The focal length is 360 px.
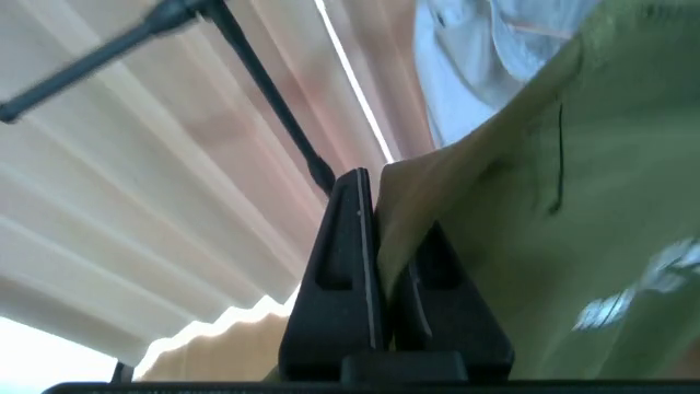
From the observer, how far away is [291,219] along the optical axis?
1.040m

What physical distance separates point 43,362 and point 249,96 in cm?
129.6

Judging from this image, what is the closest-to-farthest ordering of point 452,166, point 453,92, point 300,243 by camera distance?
point 452,166 < point 453,92 < point 300,243

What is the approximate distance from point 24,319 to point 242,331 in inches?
28.50

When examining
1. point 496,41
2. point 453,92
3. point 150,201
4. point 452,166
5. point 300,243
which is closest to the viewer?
point 452,166

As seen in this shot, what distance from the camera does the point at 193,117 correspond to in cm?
75.1

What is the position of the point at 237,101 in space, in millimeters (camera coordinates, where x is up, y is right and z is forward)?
(200, -226, 732)

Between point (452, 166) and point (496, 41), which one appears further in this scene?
point (496, 41)

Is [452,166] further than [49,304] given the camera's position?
No

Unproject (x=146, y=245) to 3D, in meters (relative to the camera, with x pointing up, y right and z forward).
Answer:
(-0.136, -0.576, 1.012)

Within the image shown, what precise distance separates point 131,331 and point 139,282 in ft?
1.307

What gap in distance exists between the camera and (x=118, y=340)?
1420 millimetres

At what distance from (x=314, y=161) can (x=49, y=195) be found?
715mm

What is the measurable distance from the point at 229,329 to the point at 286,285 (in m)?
0.375

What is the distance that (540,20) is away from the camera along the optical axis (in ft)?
1.481

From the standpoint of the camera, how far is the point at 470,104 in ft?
2.165

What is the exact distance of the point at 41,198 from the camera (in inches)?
32.87

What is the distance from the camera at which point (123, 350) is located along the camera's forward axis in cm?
144.7

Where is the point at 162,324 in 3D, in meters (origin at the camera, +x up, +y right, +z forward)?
(-0.497, -0.726, 1.386)

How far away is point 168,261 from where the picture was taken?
108.1cm

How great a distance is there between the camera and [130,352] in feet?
4.815

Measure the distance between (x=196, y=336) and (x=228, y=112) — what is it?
44.41 inches

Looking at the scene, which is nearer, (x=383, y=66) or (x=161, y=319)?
(x=383, y=66)
